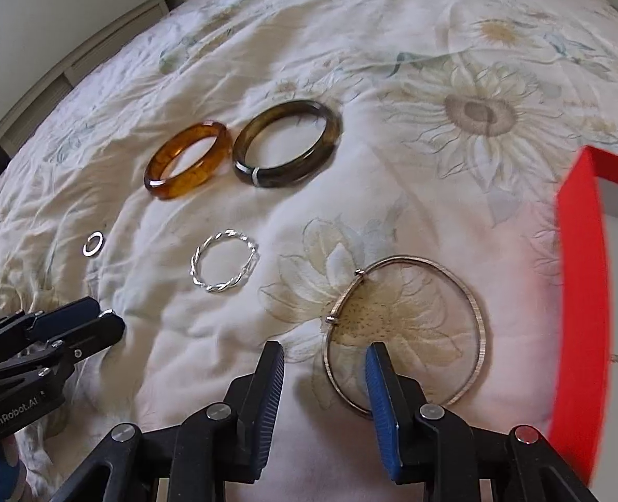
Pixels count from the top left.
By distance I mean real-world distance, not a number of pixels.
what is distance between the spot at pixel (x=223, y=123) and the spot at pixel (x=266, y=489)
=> 0.248 m
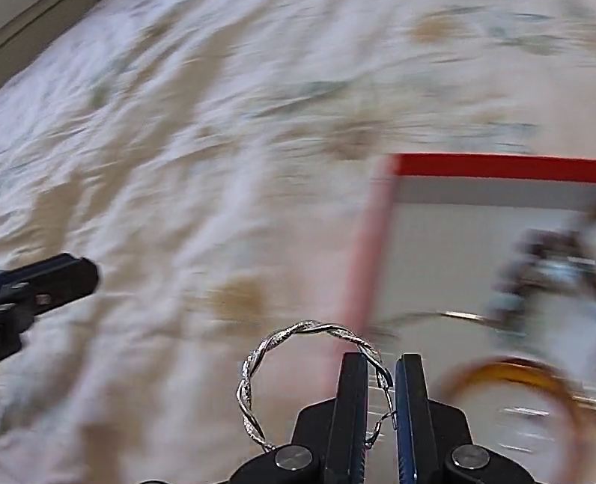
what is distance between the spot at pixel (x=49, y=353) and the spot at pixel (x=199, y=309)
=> 0.132 m
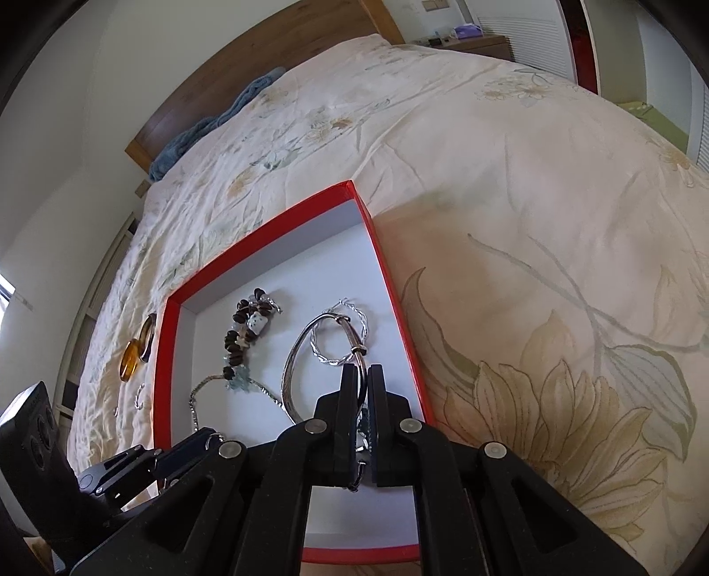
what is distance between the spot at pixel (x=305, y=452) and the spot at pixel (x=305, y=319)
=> 0.120 m
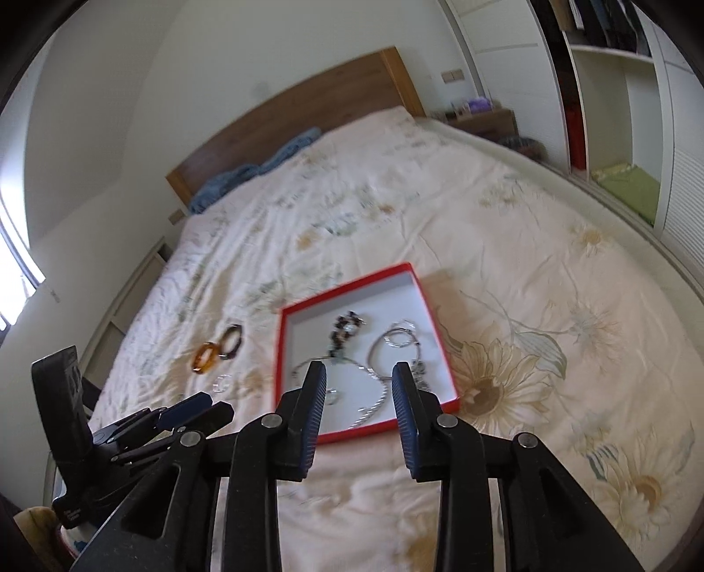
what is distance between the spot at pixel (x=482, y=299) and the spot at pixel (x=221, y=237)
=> 1.081 m
